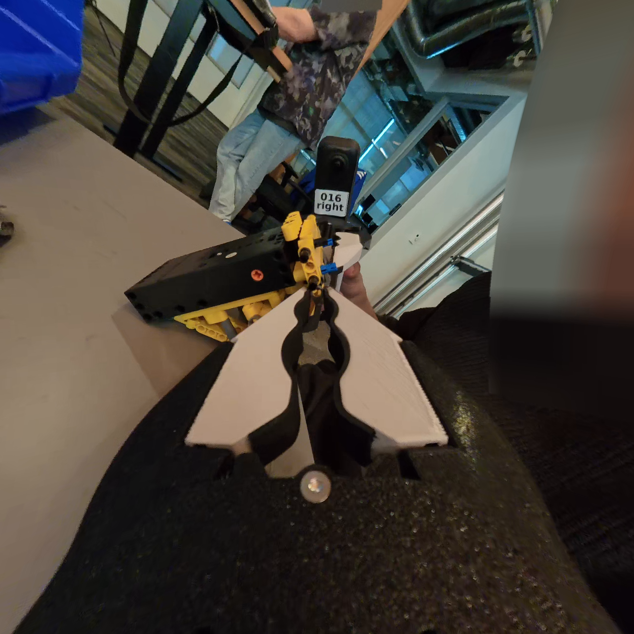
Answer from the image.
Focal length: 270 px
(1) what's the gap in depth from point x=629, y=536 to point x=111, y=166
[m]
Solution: 0.081
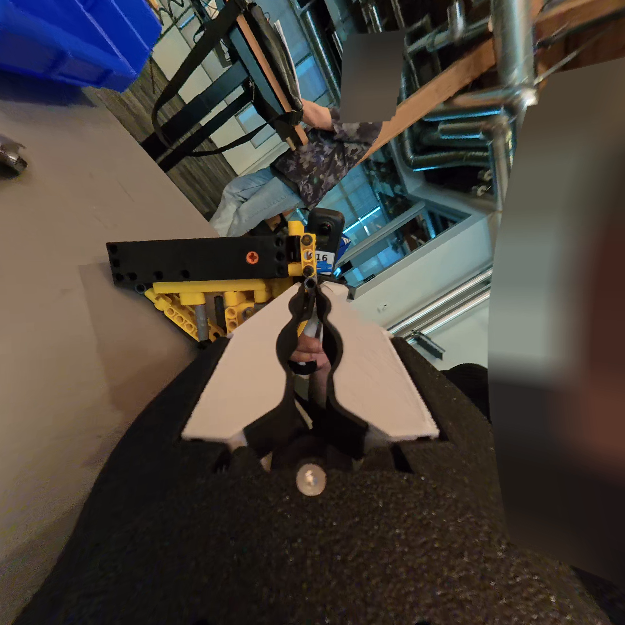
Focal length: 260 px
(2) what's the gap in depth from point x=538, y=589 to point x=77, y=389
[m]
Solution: 0.073
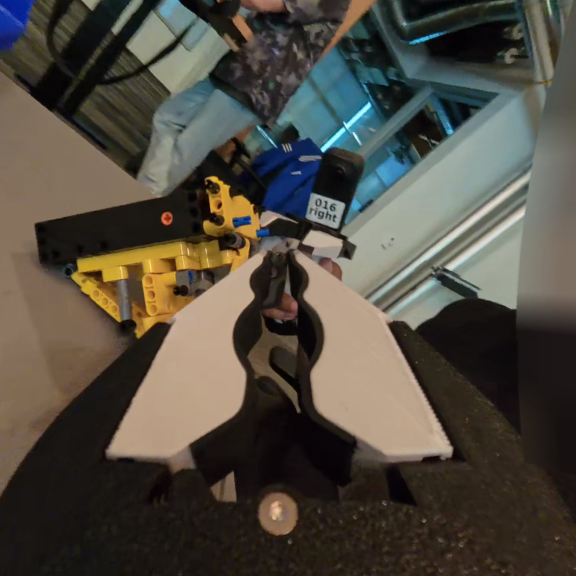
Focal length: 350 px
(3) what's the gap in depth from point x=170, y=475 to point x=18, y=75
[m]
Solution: 1.947
